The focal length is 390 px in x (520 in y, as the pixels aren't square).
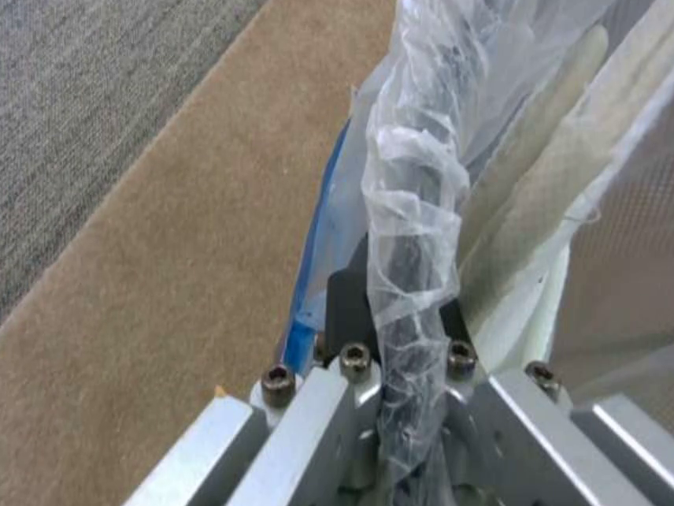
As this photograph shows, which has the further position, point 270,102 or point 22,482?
point 270,102

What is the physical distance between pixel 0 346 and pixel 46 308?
4.2 centimetres

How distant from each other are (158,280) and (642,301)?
1.332 ft

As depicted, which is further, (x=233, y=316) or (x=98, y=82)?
(x=98, y=82)

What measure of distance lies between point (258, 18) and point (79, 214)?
0.317 metres

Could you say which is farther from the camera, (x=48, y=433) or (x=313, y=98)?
(x=313, y=98)

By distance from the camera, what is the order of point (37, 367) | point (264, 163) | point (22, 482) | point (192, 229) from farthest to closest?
point (264, 163), point (192, 229), point (37, 367), point (22, 482)

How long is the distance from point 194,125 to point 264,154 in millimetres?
89

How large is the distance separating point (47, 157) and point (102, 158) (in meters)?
0.057

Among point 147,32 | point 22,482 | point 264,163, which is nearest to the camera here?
point 22,482

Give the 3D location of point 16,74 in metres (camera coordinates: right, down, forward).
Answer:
(-0.387, -0.162, 0.473)

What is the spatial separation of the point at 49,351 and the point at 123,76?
27.3 centimetres

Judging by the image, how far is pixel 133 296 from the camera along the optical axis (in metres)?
0.397

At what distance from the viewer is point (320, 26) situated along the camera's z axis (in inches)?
22.99

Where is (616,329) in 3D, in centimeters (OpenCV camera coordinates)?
(14.7, 3.0, 19.6)

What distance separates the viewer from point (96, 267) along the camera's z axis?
0.401 m

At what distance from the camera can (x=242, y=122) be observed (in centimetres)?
49.8

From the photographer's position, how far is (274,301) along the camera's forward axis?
1.389 feet

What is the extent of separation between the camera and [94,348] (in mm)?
373

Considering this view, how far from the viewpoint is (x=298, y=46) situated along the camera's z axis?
0.563m

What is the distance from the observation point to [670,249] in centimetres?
17.1

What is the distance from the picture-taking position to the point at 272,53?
54.9 cm

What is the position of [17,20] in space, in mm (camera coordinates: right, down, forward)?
(-407, -222, 501)
